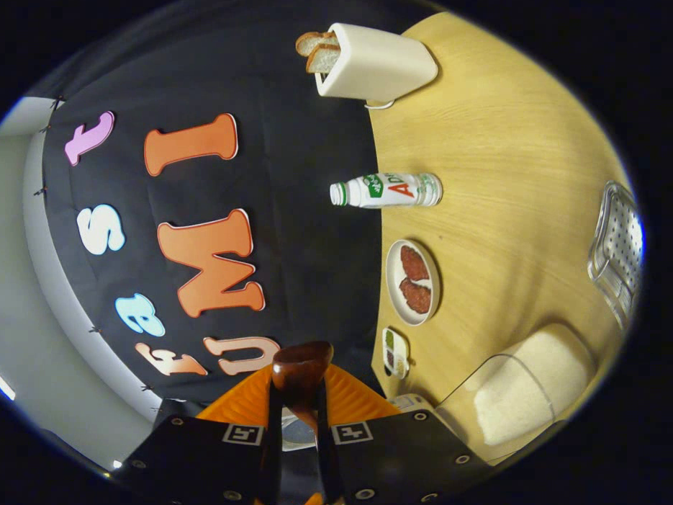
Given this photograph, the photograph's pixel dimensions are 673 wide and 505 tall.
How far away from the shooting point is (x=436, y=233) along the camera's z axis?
43.2 cm

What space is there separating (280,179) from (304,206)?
0.121 meters

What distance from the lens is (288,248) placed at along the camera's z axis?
73.1 centimetres

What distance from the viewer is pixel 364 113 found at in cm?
62.5

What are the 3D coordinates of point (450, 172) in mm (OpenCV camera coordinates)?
(203, -154, 348)

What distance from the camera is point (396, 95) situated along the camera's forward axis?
346 millimetres

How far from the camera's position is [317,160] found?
0.650 metres

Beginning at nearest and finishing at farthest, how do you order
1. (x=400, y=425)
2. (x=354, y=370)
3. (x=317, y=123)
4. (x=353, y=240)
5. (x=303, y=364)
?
(x=400, y=425)
(x=303, y=364)
(x=317, y=123)
(x=353, y=240)
(x=354, y=370)

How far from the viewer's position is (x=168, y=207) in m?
0.554

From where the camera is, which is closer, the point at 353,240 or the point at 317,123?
the point at 317,123

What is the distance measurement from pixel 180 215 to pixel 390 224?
0.613 meters

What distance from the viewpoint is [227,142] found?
54.7 cm

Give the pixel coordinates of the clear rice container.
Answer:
(527,395)

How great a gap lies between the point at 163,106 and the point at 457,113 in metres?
0.785

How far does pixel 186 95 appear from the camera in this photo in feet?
1.468

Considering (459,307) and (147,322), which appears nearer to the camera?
(459,307)

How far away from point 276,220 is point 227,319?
0.451 metres

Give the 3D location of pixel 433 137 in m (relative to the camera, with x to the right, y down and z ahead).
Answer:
(0.189, -0.237, 0.356)
